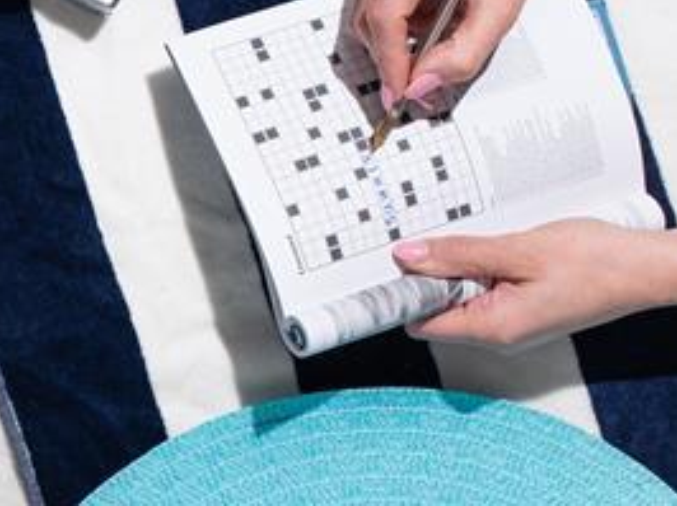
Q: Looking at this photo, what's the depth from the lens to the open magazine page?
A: 96.2cm
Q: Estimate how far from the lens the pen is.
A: 91.8cm
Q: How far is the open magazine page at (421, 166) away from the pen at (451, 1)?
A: 8.6cm
